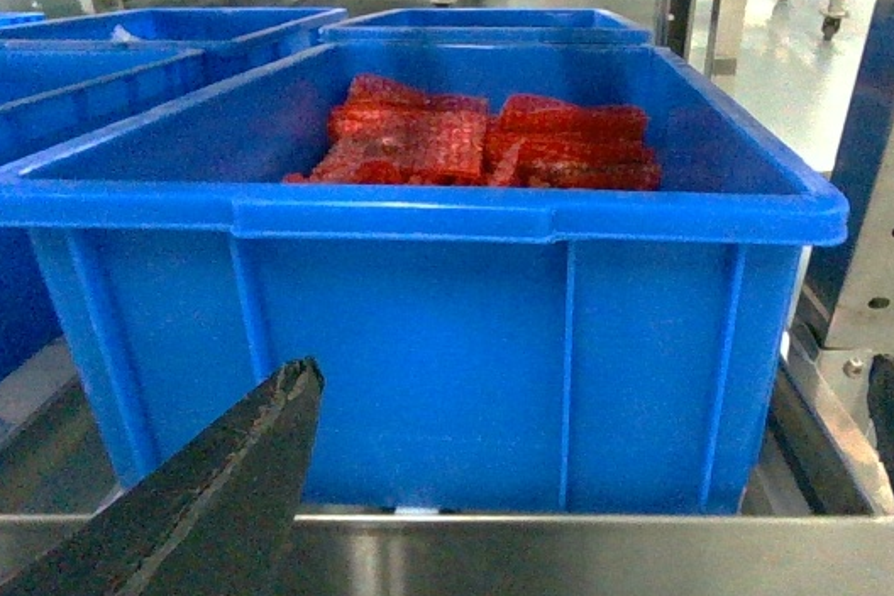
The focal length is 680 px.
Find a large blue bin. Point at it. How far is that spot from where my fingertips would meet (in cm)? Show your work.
Where the fingertips would meet: at (591, 387), depth ≈ 10.1 cm
Large blue bin: at (527, 349), depth ≈ 28.3 cm
Ahead = object depth − fingertip depth = 28.3 − 10.1 = 18.2 cm
Right of the fingertips ≈ -1.0 cm
Down from the fingertips ≈ 2.6 cm
Straight-line distance = √(ahead² + right² + down²) = √(18.2² + (-1.0)² + 2.6²) = 18.4 cm
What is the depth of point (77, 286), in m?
0.282
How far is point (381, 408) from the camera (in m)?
0.299
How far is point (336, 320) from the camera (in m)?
0.280
